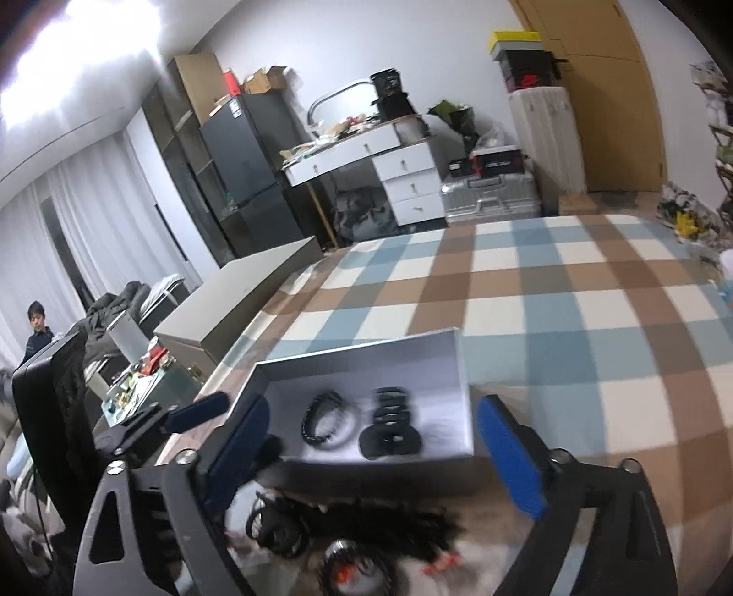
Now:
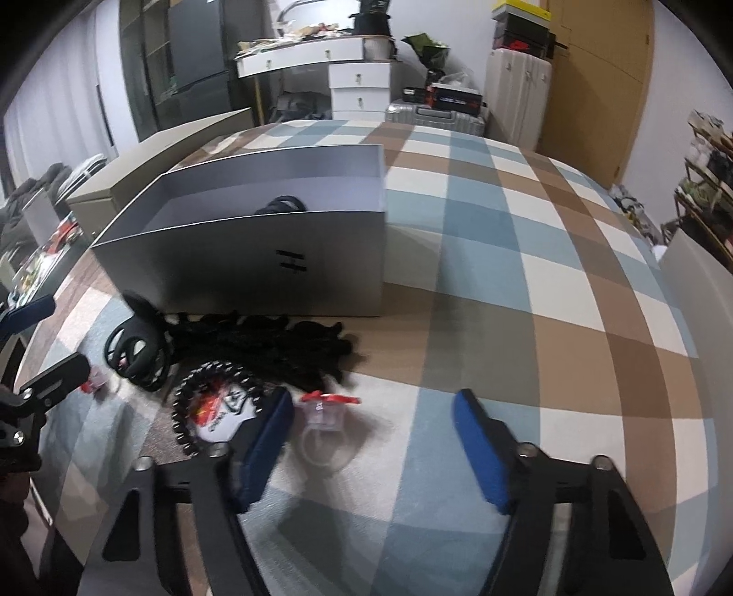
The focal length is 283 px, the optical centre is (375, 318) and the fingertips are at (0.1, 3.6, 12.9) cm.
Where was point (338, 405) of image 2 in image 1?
[448, 569]
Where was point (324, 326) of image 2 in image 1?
[432, 513]
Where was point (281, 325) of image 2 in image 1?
[397, 513]
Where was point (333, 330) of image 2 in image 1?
[439, 517]
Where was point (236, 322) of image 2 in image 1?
[359, 508]
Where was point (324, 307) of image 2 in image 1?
[431, 494]
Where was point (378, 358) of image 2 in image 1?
[477, 526]
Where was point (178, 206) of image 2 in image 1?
[283, 388]
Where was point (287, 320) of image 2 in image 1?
[402, 508]
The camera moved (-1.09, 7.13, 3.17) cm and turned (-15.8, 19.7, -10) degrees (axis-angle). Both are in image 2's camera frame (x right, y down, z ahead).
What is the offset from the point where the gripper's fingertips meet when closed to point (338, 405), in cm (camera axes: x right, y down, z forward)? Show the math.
In image 1: (448, 569)
Lens distortion: too large to triangulate
Estimated depth ≈ 10.7 cm
Right of the camera = (x − centre x) × depth ÷ focal length = (338 − 375) × 10.7 ÷ 283 = -1.4 cm
Down from the camera = (y − centre y) × depth ÷ focal length = (405 − 318) × 10.7 ÷ 283 = 3.3 cm
Offset = (right, down, depth) − fingertips = (-1.4, 3.3, 10.7) − (0.1, 3.6, 12.9) = (-1.5, -0.3, -2.2) cm
Is that point where the fingertips would close? yes
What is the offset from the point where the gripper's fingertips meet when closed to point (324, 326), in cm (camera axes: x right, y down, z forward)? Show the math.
In image 1: (432, 513)
Lens distortion: too large to triangulate
Estimated depth ≈ 13.6 cm
Right of the camera = (x − centre x) × depth ÷ focal length = (324 − 375) × 13.6 ÷ 283 = -2.5 cm
Down from the camera = (y − centre y) × depth ÷ focal length = (326 − 318) × 13.6 ÷ 283 = 0.4 cm
Offset = (right, down, depth) − fingertips = (-2.5, 0.4, 13.6) − (0.1, 3.6, 12.9) = (-2.6, -3.2, 0.7) cm
Is that point where the fingertips would close? no
